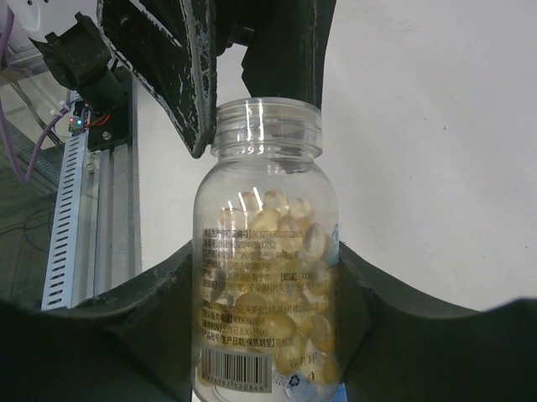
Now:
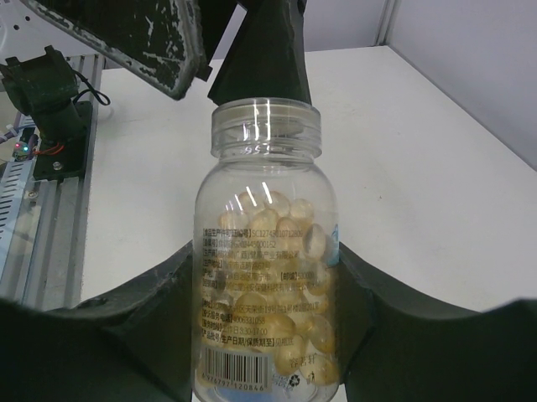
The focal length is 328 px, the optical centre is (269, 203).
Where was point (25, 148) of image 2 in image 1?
[79, 122]
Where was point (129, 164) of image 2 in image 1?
[171, 125]
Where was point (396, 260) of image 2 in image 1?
[463, 201]
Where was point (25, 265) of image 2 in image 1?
[93, 232]
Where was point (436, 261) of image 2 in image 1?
[515, 199]
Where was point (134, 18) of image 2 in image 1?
moved
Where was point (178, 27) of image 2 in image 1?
moved
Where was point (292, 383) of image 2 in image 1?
moved
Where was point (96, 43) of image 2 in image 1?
moved
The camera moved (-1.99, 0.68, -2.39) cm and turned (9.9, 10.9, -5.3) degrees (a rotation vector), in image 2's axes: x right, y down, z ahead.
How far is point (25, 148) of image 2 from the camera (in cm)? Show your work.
Same point in image 1: (79, 122)
Lens distortion: small
With the camera's turn undone = (79, 122) rotated by (-9.9, -10.9, 5.3) degrees = (0, 151)
Parallax in x = 0 - 25 = -25 px
Pixels from centre = 0 - 269 = -269 px
Depth = (focal length × move right - pixels from centre × move ahead) / parallax = (328 × (-1.99) - (-269) × (-2.39)) / (-25) = (-652.72 - 642.91) / (-25) = -1295.63 / (-25) = 51.8 cm
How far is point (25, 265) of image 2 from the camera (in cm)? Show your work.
Same point in image 1: (93, 232)
Lens distortion: small
With the camera's turn undone = (93, 232) rotated by (-9.9, -10.9, 5.3) degrees = (-10, 276)
Parallax in x = -10 - 25 = -35 px
Pixels from centre = -10 - 269 = -279 px
Depth = (focal length × move right - pixels from centre × move ahead) / parallax = (328 × (-1.99) - (-279) × (-2.39)) / (-35) = (-652.72 - 666.81) / (-35) = -1319.53 / (-35) = 37.7 cm
